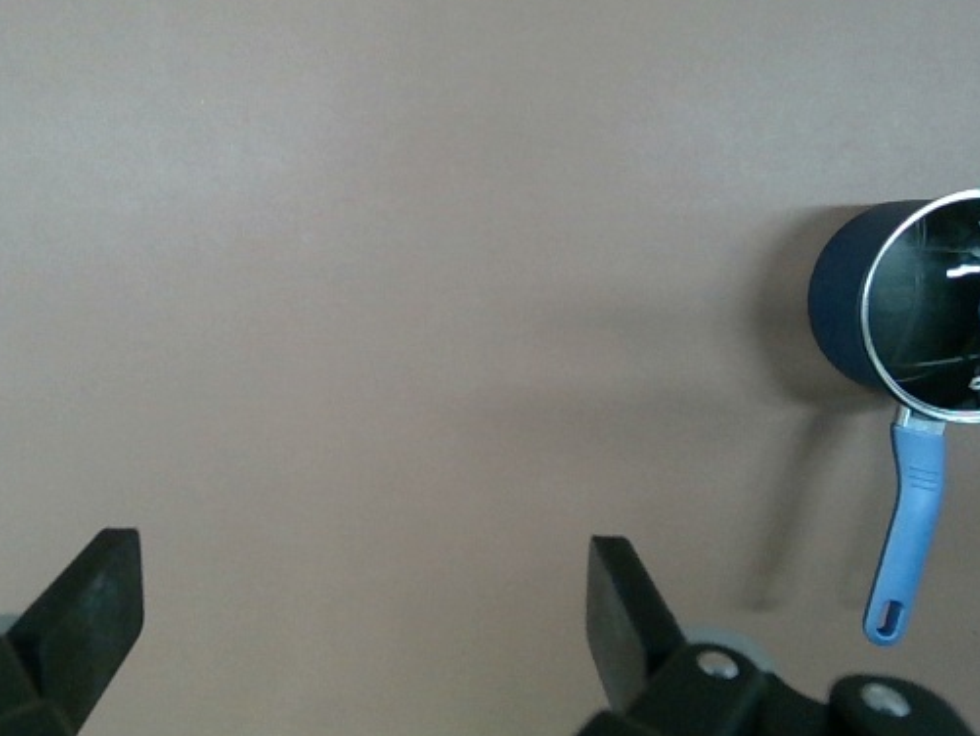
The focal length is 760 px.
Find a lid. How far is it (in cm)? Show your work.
Position in the image: (947, 294)
Edge pixels: (947, 196), (947, 417)
Size in pixels = 417 - 196 = 221 px
True size ≈ 16.3 cm
Depth = focal length * true size / size in pixels = 760 * 16.3 / 221 = 56.1 cm
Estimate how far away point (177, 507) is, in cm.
64.6
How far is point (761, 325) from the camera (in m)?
0.634
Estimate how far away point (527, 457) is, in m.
0.644
